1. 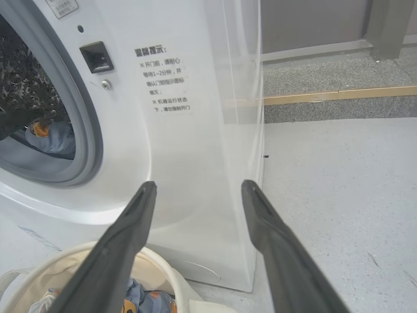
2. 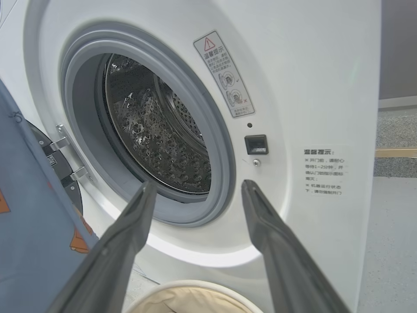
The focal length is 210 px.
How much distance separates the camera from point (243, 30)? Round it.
6 inches.
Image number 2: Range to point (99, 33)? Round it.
10 inches.
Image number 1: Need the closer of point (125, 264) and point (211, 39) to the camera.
Point (125, 264).
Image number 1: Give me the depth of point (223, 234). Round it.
10 inches.
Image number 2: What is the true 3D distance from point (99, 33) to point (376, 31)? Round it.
10 inches.
